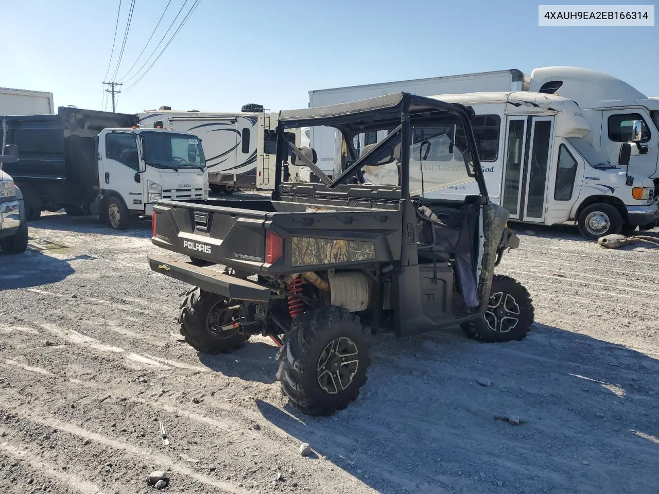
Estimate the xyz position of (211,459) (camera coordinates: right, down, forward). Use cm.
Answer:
(-69, 125, 292)

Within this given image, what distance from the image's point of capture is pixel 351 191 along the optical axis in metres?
4.31

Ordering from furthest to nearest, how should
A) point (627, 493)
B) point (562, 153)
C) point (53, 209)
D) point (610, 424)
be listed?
point (53, 209) > point (562, 153) > point (610, 424) > point (627, 493)

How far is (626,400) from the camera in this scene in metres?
3.78

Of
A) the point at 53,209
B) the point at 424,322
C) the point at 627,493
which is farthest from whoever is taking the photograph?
the point at 53,209

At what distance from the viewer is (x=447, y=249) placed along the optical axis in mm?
4520

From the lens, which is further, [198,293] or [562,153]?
[562,153]

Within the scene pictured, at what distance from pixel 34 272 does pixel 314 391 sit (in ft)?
19.5

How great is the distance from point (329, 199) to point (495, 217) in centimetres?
153

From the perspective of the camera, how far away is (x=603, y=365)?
14.6ft

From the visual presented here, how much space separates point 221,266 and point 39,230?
20.9 feet

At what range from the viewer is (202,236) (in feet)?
12.1

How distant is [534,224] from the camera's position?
12789 mm

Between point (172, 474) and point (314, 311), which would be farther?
point (314, 311)

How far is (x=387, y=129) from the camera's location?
440 centimetres

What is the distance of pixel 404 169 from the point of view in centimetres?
384

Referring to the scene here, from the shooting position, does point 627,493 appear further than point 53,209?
No

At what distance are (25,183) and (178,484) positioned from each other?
12549 millimetres

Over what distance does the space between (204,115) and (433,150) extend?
1489cm

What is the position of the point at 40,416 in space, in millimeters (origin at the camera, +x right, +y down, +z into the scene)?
(-1945, 1140, 3352)

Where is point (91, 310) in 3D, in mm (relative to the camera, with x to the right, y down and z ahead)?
(-2718, 720, 5676)

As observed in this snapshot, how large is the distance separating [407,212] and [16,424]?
3.04 meters

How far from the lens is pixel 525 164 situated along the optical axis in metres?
11.2
